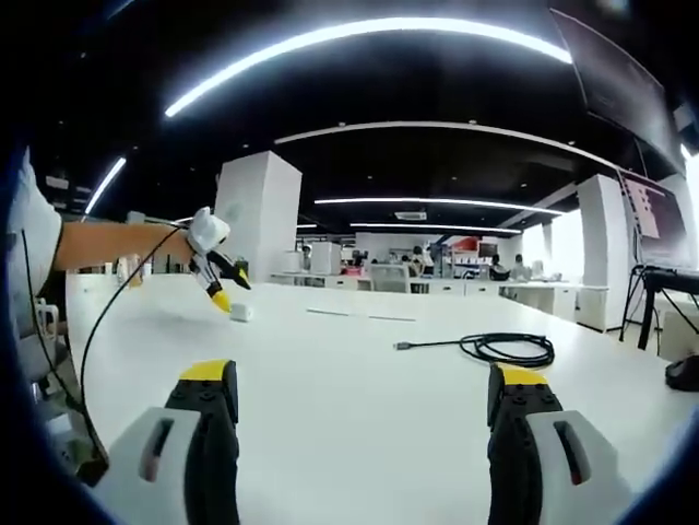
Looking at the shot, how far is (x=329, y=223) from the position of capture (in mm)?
5544

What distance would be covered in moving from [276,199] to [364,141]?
159.7 centimetres

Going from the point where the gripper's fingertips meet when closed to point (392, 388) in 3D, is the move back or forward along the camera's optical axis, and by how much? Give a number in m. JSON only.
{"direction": "forward", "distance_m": 0.091}

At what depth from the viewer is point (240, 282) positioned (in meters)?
0.46

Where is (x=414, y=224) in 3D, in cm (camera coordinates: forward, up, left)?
(545.7, 100.1, -126.3)

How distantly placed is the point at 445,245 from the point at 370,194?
2198mm

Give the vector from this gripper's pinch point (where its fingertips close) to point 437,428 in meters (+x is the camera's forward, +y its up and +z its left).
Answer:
(0.018, -0.076, -0.049)

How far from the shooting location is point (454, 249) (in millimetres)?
5281

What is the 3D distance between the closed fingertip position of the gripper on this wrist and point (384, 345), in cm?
24.9

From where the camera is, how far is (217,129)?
238.3cm

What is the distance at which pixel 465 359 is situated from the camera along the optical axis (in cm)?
28.9

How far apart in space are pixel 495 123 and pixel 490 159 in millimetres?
951

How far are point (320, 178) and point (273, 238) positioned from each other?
1.79 meters

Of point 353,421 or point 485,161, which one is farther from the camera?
point 485,161

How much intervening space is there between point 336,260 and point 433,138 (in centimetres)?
221.9

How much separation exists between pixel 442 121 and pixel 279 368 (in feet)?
10.24

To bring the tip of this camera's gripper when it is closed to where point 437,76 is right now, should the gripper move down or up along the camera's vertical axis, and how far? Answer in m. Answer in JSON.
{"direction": "up", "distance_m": 2.011}

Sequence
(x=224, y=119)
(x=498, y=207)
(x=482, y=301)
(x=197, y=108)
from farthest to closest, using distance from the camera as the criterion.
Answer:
(x=498, y=207)
(x=224, y=119)
(x=197, y=108)
(x=482, y=301)

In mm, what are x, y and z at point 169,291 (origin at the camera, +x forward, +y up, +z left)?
(676, -102, 770)

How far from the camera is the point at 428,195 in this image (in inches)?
189.62

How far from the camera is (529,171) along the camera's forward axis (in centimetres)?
308.6

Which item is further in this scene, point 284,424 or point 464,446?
point 284,424

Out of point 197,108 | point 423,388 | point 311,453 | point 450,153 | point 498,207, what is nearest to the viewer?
point 311,453

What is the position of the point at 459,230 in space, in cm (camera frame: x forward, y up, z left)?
(540.2, 89.8, -243.3)

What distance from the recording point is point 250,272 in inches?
116.09

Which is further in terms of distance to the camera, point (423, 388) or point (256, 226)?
point (256, 226)

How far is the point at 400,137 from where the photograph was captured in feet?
9.58
